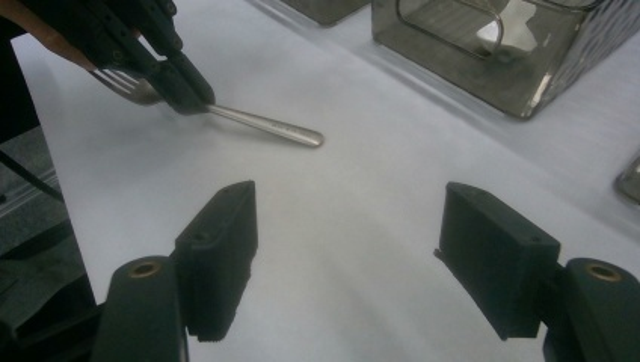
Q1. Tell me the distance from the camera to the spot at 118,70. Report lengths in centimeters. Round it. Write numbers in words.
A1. twenty centimetres

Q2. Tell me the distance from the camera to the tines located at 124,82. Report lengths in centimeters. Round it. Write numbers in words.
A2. twenty-one centimetres

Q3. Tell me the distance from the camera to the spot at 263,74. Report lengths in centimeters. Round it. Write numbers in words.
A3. twenty-nine centimetres

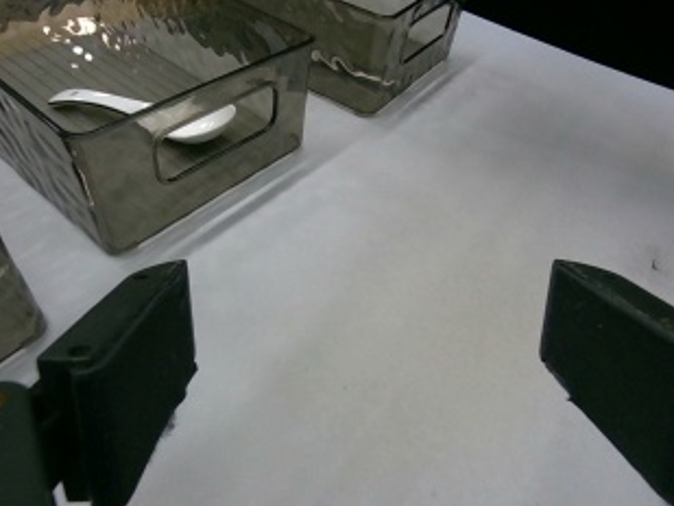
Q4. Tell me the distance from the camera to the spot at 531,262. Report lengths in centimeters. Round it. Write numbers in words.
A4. twenty-eight centimetres

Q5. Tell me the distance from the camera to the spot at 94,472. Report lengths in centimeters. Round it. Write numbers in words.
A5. seven centimetres

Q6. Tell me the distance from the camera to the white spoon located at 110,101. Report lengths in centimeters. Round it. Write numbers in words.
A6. thirty-one centimetres

